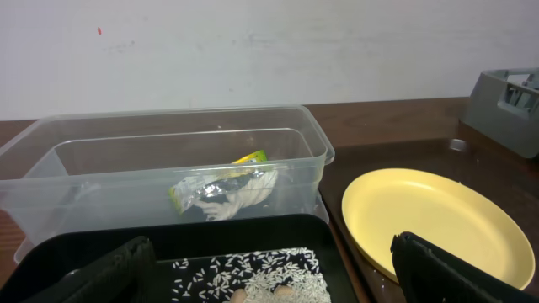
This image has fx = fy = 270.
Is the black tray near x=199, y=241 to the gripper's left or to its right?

Left.

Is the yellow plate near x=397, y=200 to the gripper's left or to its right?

Right.

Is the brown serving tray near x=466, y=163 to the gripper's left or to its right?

Right.

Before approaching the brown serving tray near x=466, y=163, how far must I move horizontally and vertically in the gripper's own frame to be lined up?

Right by 304 mm, then down by 130 mm.

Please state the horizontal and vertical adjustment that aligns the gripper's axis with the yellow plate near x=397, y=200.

Right by 161 mm, then down by 136 mm.

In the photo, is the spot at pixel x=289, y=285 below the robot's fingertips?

Yes.

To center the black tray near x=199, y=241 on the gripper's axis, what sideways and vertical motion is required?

Left by 70 mm, then down by 121 mm.

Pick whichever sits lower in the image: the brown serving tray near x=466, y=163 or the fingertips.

The fingertips.

